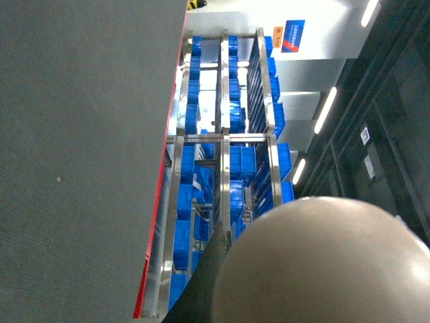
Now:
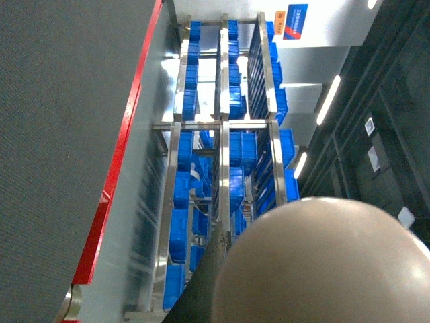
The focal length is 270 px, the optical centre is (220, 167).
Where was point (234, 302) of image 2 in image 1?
on the gripper
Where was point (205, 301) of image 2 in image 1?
on the gripper
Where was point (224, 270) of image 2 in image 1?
on the gripper
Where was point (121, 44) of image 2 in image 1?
[153, 133]
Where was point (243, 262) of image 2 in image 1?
on the gripper
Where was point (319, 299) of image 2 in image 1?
on the gripper
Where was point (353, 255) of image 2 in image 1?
on the gripper
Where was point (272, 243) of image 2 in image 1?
on the gripper
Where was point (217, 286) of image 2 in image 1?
on the gripper
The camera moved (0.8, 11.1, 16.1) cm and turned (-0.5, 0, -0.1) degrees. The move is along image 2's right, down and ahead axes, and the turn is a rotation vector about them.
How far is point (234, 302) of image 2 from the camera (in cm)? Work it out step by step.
Same point in image 1: it moves with the camera, so can't triangulate
Depth ~ 7.2 cm
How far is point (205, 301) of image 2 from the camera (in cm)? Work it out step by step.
Same point in image 1: it moves with the camera, so can't triangulate
Depth ~ 8.0 cm
